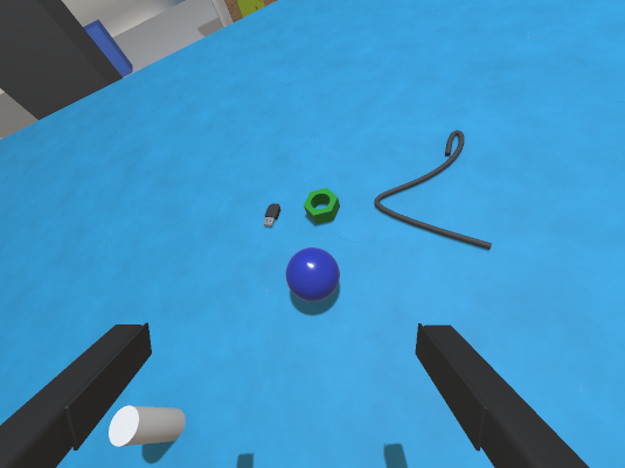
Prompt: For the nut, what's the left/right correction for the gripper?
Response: right 1.4 in

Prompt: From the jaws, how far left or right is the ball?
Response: right 0.8 in

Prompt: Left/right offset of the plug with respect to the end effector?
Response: left 1.1 in

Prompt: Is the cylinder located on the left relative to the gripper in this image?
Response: yes

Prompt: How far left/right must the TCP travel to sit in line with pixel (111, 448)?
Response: left 7.3 in

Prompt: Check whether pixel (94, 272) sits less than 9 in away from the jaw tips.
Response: no

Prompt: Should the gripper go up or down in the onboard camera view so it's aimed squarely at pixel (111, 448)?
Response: down

